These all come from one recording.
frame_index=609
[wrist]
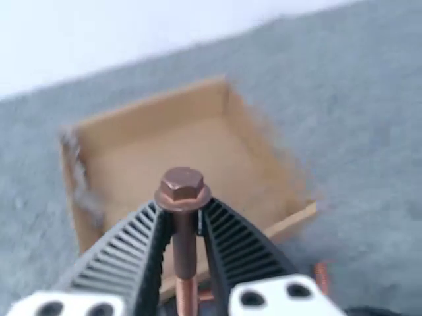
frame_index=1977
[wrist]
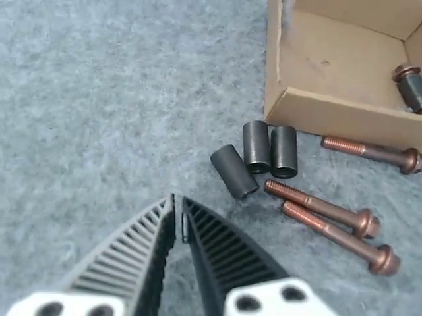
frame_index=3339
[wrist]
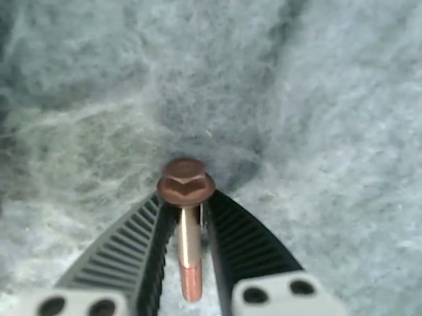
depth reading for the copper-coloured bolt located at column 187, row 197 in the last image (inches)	4.2
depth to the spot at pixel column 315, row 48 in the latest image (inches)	4.0
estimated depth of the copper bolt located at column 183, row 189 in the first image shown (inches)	4.3
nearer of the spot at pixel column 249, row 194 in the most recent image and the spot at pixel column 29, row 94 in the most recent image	spot at pixel column 29, row 94 in the most recent image
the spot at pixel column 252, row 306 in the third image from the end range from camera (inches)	2.8
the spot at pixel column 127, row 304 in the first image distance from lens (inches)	2.9
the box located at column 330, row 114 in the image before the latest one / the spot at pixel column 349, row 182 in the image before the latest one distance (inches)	2.0
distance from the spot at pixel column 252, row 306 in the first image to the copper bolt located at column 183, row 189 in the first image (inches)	1.9
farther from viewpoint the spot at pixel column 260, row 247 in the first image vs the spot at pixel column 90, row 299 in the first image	spot at pixel column 260, row 247 in the first image
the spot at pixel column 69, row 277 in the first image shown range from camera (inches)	3.1
